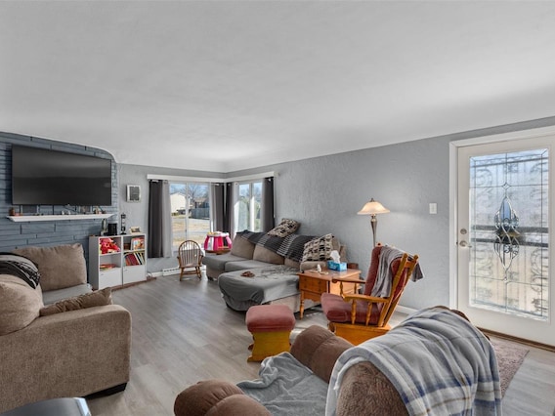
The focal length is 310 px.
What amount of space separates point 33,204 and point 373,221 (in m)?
4.71

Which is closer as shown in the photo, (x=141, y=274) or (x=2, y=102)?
(x=2, y=102)

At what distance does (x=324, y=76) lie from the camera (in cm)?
239

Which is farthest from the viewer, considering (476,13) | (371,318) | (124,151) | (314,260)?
(124,151)

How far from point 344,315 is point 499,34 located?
2.30m

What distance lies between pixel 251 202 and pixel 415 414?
6.06 meters

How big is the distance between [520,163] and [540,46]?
1556 millimetres

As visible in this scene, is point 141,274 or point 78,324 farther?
point 141,274

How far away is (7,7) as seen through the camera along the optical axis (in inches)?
61.9

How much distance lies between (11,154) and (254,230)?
4100 mm

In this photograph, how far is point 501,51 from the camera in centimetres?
197

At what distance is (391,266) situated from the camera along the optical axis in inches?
104

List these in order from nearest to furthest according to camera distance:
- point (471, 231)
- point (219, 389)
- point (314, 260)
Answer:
point (219, 389) → point (471, 231) → point (314, 260)

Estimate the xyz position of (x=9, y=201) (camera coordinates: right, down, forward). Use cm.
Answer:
(-364, -9, 424)

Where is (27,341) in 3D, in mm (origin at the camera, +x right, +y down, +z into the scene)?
(-1556, 831, 1946)

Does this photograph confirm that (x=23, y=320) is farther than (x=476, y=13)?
Yes

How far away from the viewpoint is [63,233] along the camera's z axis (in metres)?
4.81

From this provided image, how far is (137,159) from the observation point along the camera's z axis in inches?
230

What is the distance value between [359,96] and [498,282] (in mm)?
2467

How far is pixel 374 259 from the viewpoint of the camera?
301 centimetres

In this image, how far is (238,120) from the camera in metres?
3.61

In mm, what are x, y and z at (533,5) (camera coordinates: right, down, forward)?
(1285, -1019, 1547)

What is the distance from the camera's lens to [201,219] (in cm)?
697
